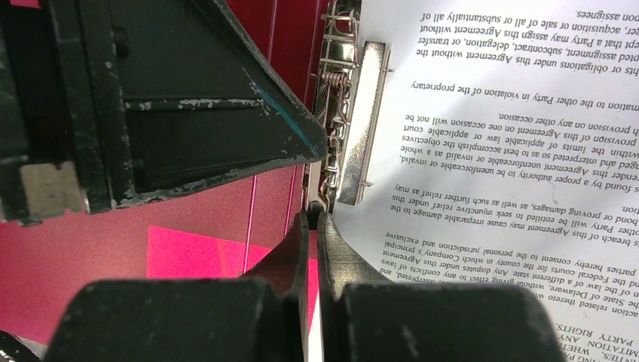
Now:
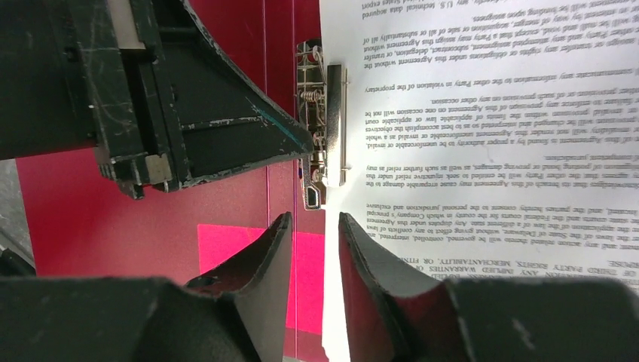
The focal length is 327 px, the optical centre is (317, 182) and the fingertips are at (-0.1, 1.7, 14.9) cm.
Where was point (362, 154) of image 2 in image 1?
[392, 168]
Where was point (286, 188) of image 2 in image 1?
[281, 196]
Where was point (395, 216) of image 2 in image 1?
[423, 253]
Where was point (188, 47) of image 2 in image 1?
out of view
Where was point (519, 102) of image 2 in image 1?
[607, 135]
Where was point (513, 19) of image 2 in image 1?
[628, 24]
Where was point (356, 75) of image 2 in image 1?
[402, 61]
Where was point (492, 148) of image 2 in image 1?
[560, 186]
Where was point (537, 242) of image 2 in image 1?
[587, 305]
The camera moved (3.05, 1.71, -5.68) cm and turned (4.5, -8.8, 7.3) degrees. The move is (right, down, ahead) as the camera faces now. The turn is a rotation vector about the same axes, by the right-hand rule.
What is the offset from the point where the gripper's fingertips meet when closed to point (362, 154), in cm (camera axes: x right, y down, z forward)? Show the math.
In image 1: (392, 168)
Lens distortion: small
Without the rotation = (392, 168) rotated by (-4.5, 8.8, -7.3) degrees = (446, 180)
Parallax in x = 446 - 362 = 84 px
Pixels from centre = 446 - 317 = 129 px
Depth = (focal length · move right - pixels from centre · move ahead) / parallax = (327 · 3.05 - 129 · (-5.68)) / 84 = (997.35 - (-732.72)) / 84 = 1730.07 / 84 = 20.6 cm
Right of the camera = (x - centre x) · depth / focal length = (362 - 317) · 20.6 / 327 = 2.8 cm
Down from the camera = (y - centre y) · depth / focal length = (154 - 182) · 20.6 / 327 = -1.8 cm
Offset = (right, down, depth) - fingertips = (2.8, -1.8, 20.6) - (-0.1, 1.7, 14.9) = (2.9, -3.5, 5.7) cm
Between the fingers? no
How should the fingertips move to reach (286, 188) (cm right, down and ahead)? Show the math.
In image 1: (281, 196)
Lens distortion: small
Without the rotation = (281, 196) rotated by (-4.5, 8.8, -7.3) degrees = (335, 223)
Parallax in x = 335 - 286 = 49 px
Pixels from centre = 335 - 317 = 18 px
Depth = (focal length · move right - pixels from centre · move ahead) / parallax = (327 · 3.05 - 18 · (-5.68)) / 49 = (997.35 - (-102.24)) / 49 = 1099.59 / 49 = 22.4 cm
Right of the camera = (x - centre x) · depth / focal length = (286 - 317) · 22.4 / 327 = -2.1 cm
Down from the camera = (y - centre y) · depth / focal length = (188 - 182) · 22.4 / 327 = 0.4 cm
Offset = (right, down, depth) - fingertips = (-2.1, 0.4, 22.4) - (-0.1, 1.7, 14.9) = (-2.0, -1.3, 7.5) cm
Between the fingers? no
